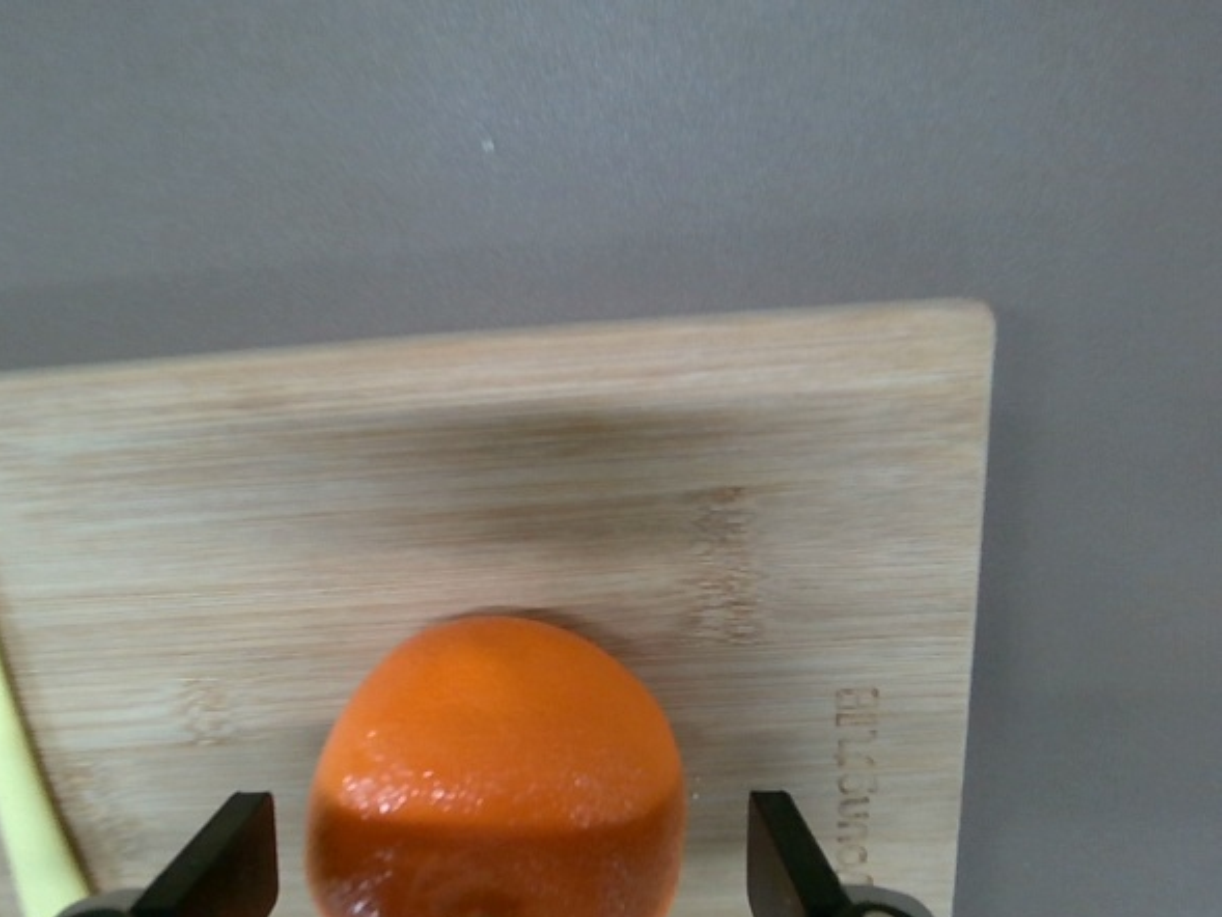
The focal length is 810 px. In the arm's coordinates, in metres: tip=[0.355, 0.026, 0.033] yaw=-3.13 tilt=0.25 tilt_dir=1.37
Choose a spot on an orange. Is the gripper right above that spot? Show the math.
Orange: pixel (496, 799)
Spot straight below the gripper: (514, 810)
Offset right in the picture ~ 0.001 m
Offset up in the picture ~ 0.023 m
Picture right, in the arm's axes = (cos(yaw), sin(yaw)) = (cos(-3.13), sin(-3.13)) = (-1.000, -0.012)
Picture up, in the arm's axes = (-sin(yaw), cos(yaw)) = (0.012, -1.000)
Move = offset right * picture right + offset up * picture up = 0.001 * (-1.000, -0.012) + 0.023 * (0.012, -1.000) = (-0.001, -0.023) m
New position = tip + move = (0.355, 0.026) + (-0.001, -0.023) = (0.354, 0.003) m
Length of the move = sqrt((-0.001)**2 + (-0.023)**2) = 0.023 m
Lined up (within 0.02 m)? 0.023 >= 0.02, so no
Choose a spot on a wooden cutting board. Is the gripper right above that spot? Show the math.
Wooden cutting board: pixel (517, 540)
Spot straight below the gripper: (514, 810)
Offset right in the picture ~ 0.000 m
Offset up in the picture ~ 0.048 m
Picture right, in the arm's axes = (cos(yaw), sin(yaw)) = (cos(-3.13), sin(-3.13)) = (-1.000, -0.012)
Picture up, in the arm's axes = (-sin(yaw), cos(yaw)) = (0.012, -1.000)
Move = offset right * picture right + offset up * picture up = 0.000 * (-1.000, -0.012) + 0.048 * (0.012, -1.000) = (0.001, -0.048) m
New position = tip + move = (0.355, 0.026) + (0.001, -0.048) = (0.356, -0.022) m
Length of the move = sqrt(0.001**2 + (-0.048)**2) = 0.048 m
Lined up (within 0.02 m)? 0.048 >= 0.02, so no
